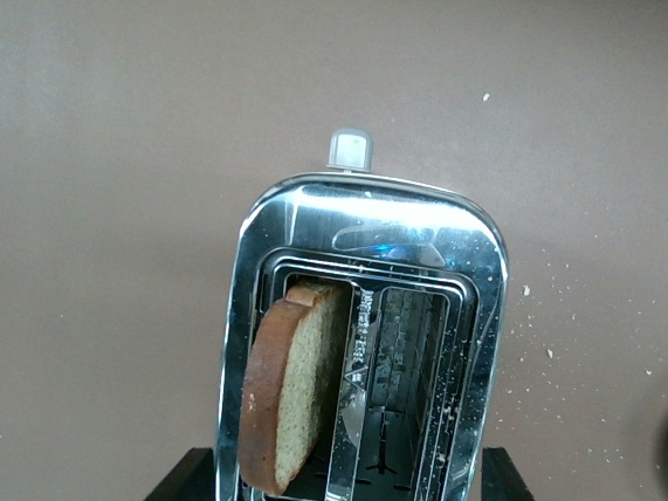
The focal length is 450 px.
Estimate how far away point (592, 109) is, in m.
0.40
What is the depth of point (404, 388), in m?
0.39
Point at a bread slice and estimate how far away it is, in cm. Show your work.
Position in the image: (295, 363)
Endpoints: (273, 494), (308, 280)
Apparent size = √((308 - 273)² + (494 - 280)²) = 217 px
Physical size ≈ 10.9 cm
Depth = focal length × physical size / apparent size = 450 × 10.9 / 217 = 22.6 cm
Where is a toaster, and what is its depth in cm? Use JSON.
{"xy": [378, 492], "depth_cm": 28.4}
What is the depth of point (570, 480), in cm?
45.4
